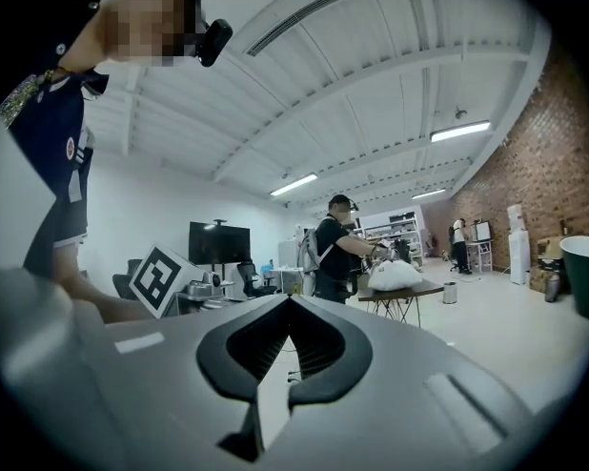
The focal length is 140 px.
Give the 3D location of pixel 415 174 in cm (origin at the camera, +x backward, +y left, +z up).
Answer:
(-302.1, -324.0, 157.6)

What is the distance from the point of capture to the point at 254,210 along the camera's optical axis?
3.710 metres

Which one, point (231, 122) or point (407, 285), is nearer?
point (407, 285)

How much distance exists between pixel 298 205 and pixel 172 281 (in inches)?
191.33

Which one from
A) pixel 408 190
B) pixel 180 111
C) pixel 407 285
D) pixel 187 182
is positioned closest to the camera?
pixel 407 285

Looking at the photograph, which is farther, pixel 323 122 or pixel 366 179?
pixel 366 179

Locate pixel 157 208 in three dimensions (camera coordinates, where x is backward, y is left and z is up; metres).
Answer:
(-1.973, 2.457, 0.458)

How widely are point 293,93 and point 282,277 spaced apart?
3.522m

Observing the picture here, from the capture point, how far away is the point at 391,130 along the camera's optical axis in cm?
177.7

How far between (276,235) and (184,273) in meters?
4.114

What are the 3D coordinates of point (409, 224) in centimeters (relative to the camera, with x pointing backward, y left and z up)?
(-423.8, -397.5, 33.6)

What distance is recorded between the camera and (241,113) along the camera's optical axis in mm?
1496

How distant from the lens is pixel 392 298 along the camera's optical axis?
790 millimetres

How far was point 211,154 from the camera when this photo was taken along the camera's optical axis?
2.203 metres

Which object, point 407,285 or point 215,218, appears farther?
point 215,218

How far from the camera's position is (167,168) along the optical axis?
2.078 metres

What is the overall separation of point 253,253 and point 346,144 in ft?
10.264

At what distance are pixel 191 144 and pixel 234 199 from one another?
1.606 metres

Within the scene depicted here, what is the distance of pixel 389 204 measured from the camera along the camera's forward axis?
14.316 ft

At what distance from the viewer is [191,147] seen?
6.240 feet

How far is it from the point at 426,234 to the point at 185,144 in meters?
6.981

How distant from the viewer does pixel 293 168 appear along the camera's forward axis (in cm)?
294.6

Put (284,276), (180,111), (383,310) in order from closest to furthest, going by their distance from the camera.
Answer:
(180,111), (383,310), (284,276)
